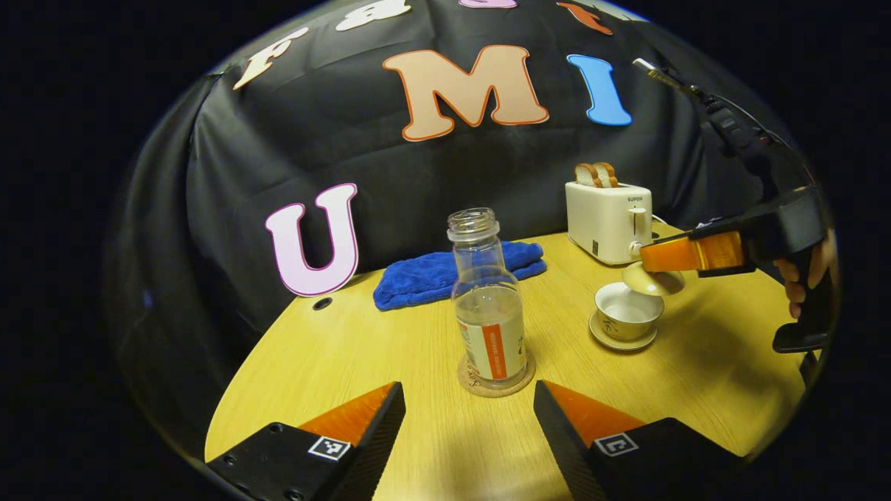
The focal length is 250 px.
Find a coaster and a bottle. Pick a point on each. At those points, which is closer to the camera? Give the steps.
Coaster: pixel (470, 380), depth ≈ 25.4 cm
Bottle: pixel (487, 301), depth ≈ 18.7 cm
Comparison: 18.7 < 25.4
Closer: bottle
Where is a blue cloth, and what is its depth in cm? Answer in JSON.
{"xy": [418, 280], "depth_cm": 45.8}
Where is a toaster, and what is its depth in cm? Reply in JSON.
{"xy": [608, 212], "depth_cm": 37.5}
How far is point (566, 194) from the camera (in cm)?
52.2
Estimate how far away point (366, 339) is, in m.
0.364
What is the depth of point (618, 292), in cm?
27.4
